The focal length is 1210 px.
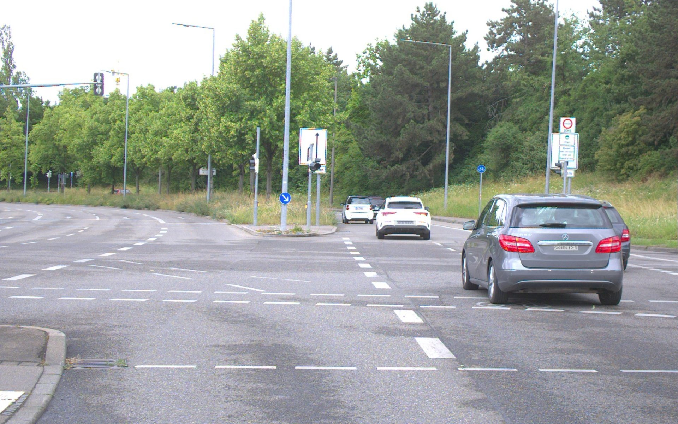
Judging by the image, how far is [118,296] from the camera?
17.1m

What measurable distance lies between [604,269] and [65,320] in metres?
6.77

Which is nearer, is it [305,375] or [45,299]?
[305,375]

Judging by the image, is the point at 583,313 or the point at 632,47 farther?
the point at 632,47

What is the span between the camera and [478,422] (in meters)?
8.09

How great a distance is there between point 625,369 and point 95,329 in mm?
5565

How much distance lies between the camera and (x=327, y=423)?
7.98 meters

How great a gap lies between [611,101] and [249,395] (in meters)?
72.8

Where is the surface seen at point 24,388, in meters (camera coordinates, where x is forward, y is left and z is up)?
(9.07, 2.34, -1.35)

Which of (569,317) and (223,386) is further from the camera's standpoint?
(569,317)

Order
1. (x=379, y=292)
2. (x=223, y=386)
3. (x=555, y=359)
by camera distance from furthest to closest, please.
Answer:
(x=379, y=292), (x=555, y=359), (x=223, y=386)

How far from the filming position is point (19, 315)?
1416cm

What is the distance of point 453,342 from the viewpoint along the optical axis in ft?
40.2

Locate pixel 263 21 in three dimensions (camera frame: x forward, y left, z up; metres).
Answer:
(62.71, 3.80, 9.57)

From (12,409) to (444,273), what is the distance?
641 inches

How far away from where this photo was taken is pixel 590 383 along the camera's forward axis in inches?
385

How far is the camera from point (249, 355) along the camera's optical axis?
11.2 metres

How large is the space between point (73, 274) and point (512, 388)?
13.7 meters

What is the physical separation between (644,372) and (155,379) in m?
4.13

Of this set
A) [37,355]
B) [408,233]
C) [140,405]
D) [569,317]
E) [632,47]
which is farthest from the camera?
[632,47]

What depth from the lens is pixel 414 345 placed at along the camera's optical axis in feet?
39.7

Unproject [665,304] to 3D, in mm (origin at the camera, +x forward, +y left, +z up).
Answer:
(17175, -4662, -1367)

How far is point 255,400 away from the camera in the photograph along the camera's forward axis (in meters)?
8.74
